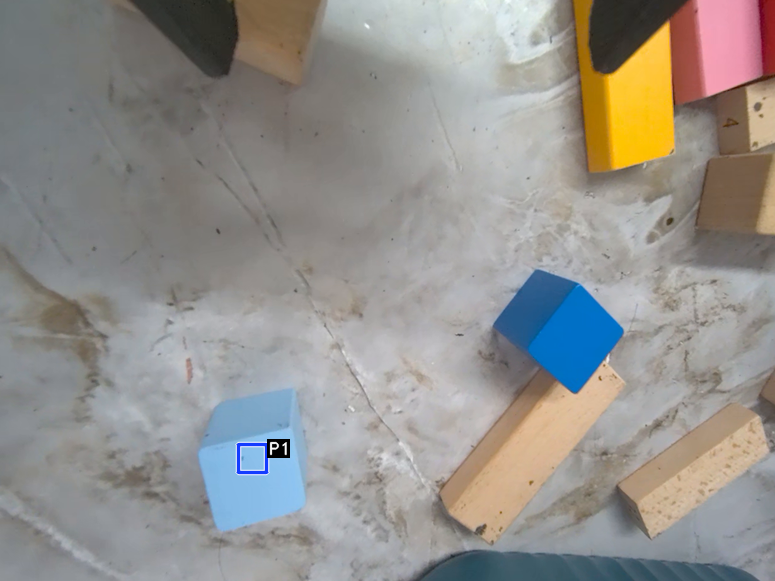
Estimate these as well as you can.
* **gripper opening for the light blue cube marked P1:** 32 mm
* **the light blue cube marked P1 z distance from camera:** 136 mm
